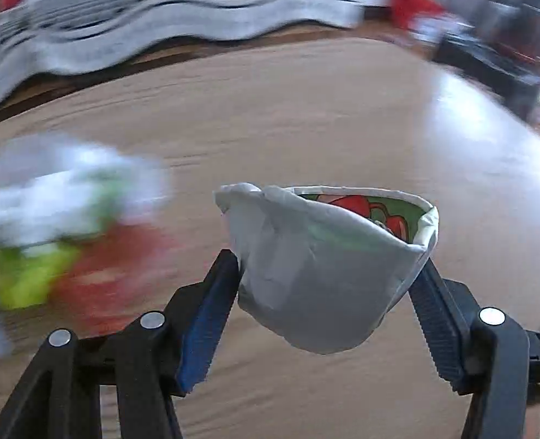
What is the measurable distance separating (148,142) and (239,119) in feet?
0.350

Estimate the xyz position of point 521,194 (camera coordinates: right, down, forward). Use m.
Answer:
(0.280, -0.019, 0.299)

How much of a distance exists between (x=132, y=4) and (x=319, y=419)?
3.144 feet

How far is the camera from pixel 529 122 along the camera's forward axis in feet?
3.880

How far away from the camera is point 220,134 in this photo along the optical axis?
1.154 ft

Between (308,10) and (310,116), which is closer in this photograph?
(310,116)

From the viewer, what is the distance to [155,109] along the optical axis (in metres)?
0.382

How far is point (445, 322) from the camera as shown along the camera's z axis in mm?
74

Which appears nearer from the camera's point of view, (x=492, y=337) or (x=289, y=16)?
(x=492, y=337)

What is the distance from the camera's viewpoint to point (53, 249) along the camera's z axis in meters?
0.209

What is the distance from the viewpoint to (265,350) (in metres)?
0.213

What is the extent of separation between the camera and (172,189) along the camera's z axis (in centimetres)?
30.0

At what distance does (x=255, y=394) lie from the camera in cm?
19.4

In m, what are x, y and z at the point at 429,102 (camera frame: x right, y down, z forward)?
(0.222, -0.160, 0.410)

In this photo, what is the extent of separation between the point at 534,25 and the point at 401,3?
1.107m

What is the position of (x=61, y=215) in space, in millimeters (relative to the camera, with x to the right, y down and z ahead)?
(-141, 3, 196)

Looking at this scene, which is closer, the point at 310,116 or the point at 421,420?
the point at 421,420

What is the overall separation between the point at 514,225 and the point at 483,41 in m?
1.402

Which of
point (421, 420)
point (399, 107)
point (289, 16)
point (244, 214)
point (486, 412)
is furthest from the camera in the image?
point (289, 16)

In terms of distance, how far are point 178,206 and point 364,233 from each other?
0.232 meters

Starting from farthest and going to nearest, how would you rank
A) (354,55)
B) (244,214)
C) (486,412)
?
(354,55) > (244,214) > (486,412)

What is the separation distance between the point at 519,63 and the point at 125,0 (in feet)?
4.931

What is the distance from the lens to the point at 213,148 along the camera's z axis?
0.337 m
